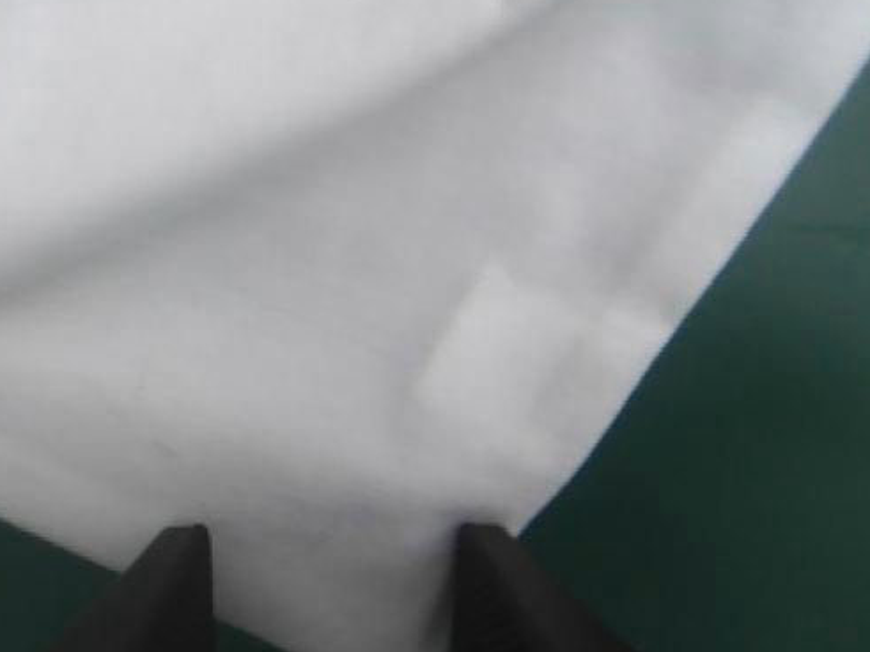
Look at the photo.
The T-shirt at (197,241) - up or down from the tool axis in the wrist image?
up
I need to center on the T-shirt at (197,241). Shift left or right?
left
Robot, how far forward along the gripper's axis is the T-shirt at (197,241) from your fingertips (mm)? Digits only.
19
